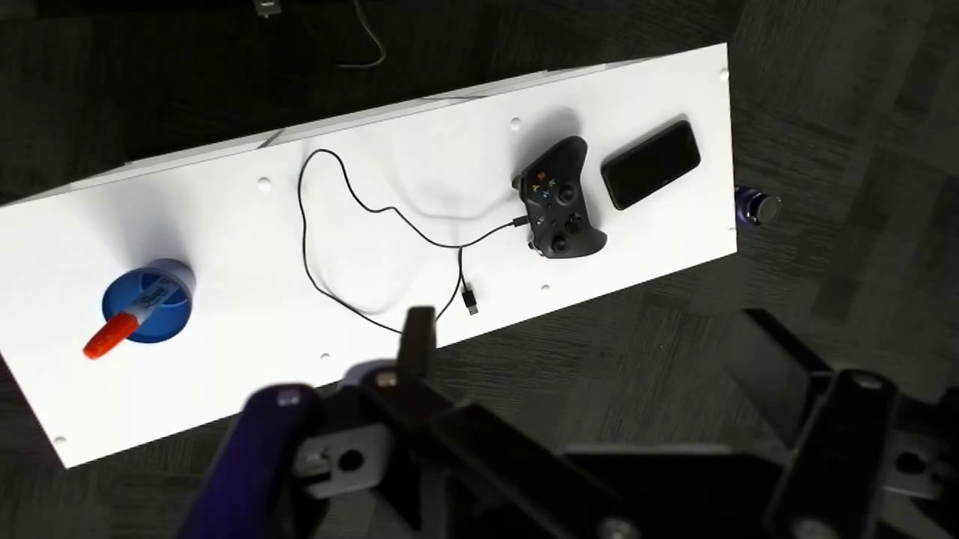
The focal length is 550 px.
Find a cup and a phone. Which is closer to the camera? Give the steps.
Cup: pixel (166, 323), depth ≈ 55.5 cm
Phone: pixel (651, 165), depth ≈ 73.6 cm
Comparison: 55.5 < 73.6
Answer: cup
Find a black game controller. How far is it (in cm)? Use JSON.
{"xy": [564, 198], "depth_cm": 66.4}
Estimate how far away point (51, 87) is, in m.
1.039
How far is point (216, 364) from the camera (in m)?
0.649
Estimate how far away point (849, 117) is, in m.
1.631
